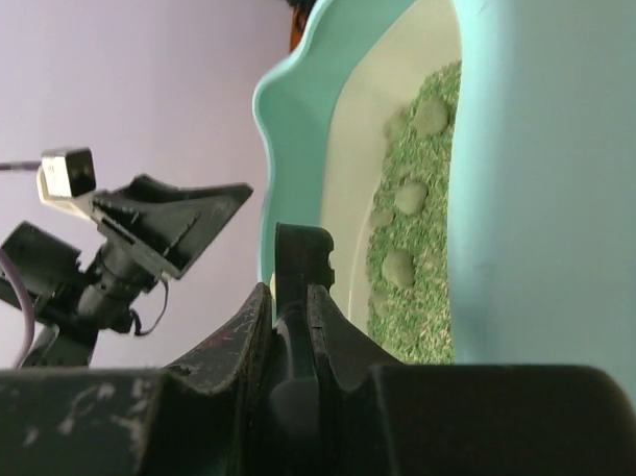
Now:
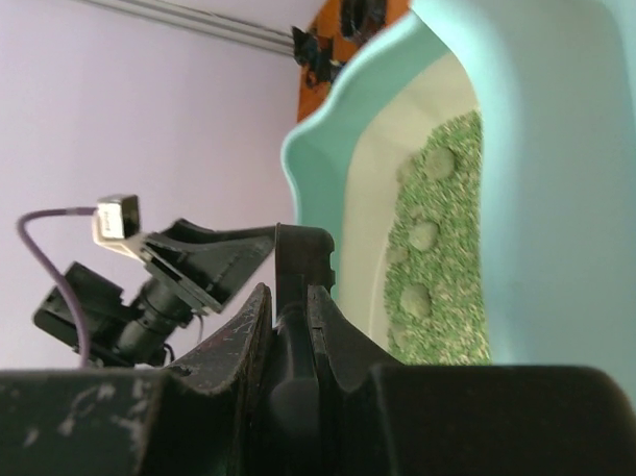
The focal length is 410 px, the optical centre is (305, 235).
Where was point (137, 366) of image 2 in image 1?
[101, 335]
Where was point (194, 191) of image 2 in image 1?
[175, 145]
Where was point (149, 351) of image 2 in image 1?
[111, 317]
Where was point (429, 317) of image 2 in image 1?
[411, 286]
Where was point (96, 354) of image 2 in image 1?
[53, 320]
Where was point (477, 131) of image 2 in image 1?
hidden
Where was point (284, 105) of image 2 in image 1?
[273, 53]
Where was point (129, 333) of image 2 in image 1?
[87, 299]
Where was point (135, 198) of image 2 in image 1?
[87, 151]
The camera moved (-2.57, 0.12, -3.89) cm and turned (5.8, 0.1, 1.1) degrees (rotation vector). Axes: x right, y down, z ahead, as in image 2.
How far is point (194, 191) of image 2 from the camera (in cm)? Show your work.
Same point in image 1: (175, 145)
Lens distortion: small
Corrected for the turn = (175, 145) rotated by (-5.8, -0.1, -1.1) degrees = (175, 190)
Shift in x = 175 - 194 = -19 px
Pixels from centre = 175 - 305 = -130 px
Depth = (focal length × move right - pixels from centre × move ahead) / shift = (410 × (-2.57) - (-130) × (-3.89)) / (-19) = (-1053.7 - 505.7) / (-19) = -1559.4 / (-19) = 82.1 cm
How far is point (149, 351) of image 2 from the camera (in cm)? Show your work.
Same point in image 1: (111, 317)
Lens distortion: small
Corrected for the turn = (111, 317) rotated by (-5.8, -0.1, -1.1) degrees = (107, 365)
Shift in x = 107 - 149 = -42 px
Pixels from centre = 107 - 305 = -198 px
Depth = (focal length × move right - pixels from centre × move ahead) / shift = (410 × (-2.57) - (-198) × (-3.89)) / (-42) = (-1053.7 - 770.22) / (-42) = -1823.92 / (-42) = 43.4 cm
